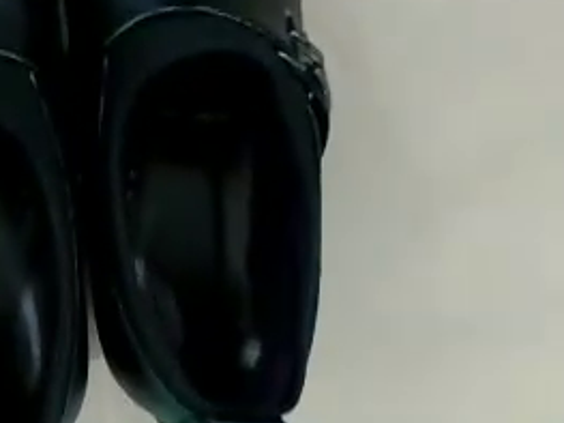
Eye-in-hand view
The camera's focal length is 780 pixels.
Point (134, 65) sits 0.190 m from the camera.
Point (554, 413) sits 0.377 m from the camera.
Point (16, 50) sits 0.187 m from the camera.
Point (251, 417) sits 0.216 m from the camera.
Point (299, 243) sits 0.225 m from the camera.
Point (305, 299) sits 0.227 m from the camera.
